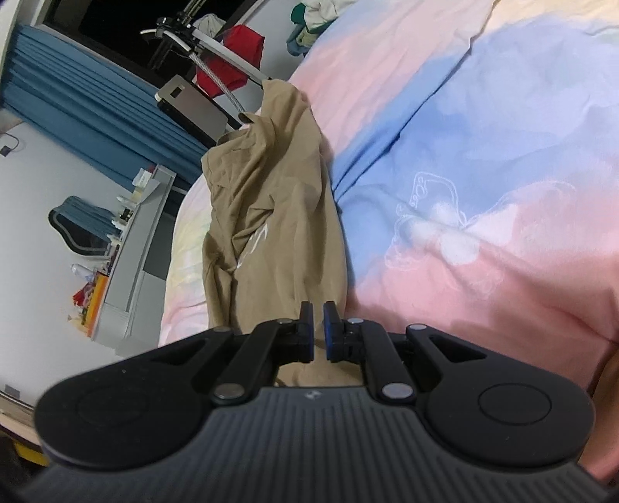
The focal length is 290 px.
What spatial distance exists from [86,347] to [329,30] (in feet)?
5.864

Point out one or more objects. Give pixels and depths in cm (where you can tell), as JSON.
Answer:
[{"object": "bedspread", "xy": [484, 174], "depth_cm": 17.9}, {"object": "red garment", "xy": [249, 46], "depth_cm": 113.7}, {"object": "shirt", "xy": [271, 209]}]

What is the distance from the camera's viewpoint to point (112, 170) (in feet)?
6.176

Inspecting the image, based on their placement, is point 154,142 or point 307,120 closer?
point 307,120

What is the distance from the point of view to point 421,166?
227 mm

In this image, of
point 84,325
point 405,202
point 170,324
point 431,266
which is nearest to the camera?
point 431,266

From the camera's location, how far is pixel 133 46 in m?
1.472

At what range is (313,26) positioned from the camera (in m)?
1.007

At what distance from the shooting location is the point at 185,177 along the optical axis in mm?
2022

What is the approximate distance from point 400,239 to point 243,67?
1.164 metres

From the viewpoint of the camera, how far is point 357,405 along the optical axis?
0.054 meters

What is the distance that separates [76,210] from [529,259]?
2298mm

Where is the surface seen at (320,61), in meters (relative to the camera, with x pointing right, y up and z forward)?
(0.009, 0.356, 0.487)

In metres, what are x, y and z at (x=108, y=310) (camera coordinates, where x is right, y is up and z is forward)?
(-0.957, -0.313, 1.055)

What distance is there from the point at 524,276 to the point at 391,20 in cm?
47.4

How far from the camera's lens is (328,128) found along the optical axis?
36.8 centimetres

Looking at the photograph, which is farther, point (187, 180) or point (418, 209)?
point (187, 180)

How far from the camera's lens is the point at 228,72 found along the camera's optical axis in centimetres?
116.7
